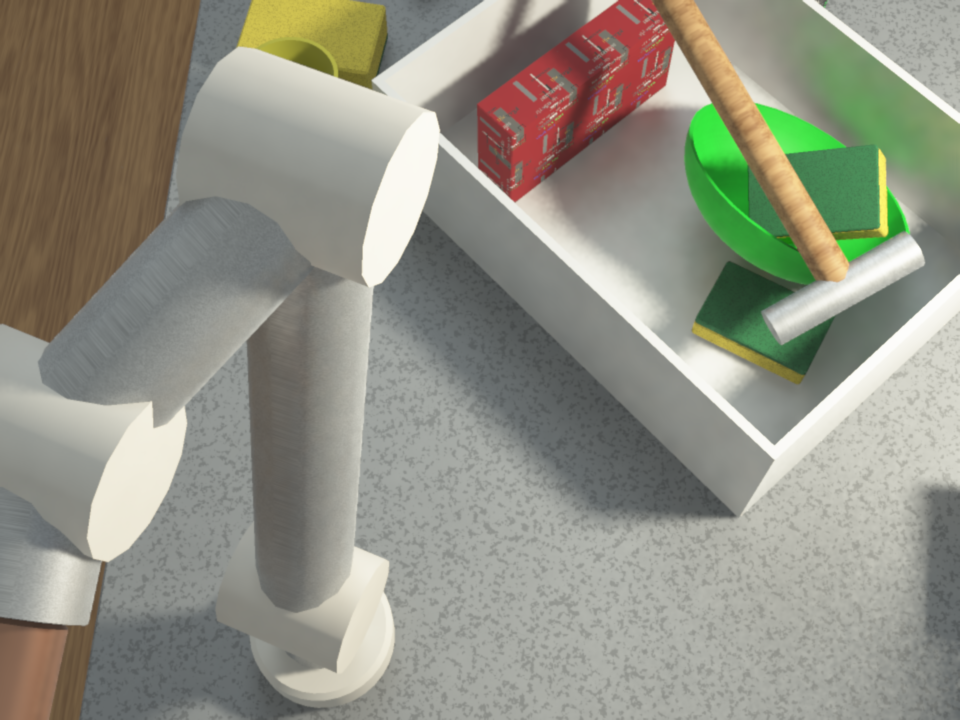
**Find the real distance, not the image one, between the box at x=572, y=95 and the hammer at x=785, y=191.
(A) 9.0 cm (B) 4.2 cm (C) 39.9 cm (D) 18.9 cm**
(D) 18.9 cm

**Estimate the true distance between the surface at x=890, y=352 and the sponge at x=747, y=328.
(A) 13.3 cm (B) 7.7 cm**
(A) 13.3 cm

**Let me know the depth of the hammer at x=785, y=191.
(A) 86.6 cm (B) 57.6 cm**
(A) 86.6 cm

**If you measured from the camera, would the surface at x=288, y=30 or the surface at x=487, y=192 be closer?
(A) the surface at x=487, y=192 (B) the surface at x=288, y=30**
(A) the surface at x=487, y=192

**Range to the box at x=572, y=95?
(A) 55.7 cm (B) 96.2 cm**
(B) 96.2 cm

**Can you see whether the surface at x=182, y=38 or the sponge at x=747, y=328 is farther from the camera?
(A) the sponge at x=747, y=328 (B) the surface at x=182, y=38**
(B) the surface at x=182, y=38

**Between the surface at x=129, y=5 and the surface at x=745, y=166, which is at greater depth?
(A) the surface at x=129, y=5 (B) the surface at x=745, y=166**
(A) the surface at x=129, y=5

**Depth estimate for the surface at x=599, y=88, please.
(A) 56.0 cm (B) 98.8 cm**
(B) 98.8 cm

